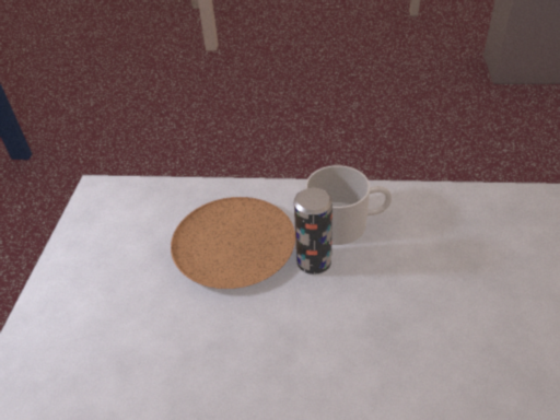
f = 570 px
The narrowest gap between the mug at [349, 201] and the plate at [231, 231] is 1.0 inches.
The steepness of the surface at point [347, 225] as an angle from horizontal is 89 deg.
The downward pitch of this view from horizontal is 44 deg.
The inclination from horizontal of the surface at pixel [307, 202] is 1 deg.
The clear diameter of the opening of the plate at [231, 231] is 7.6 inches.
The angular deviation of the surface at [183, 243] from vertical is 69 deg.
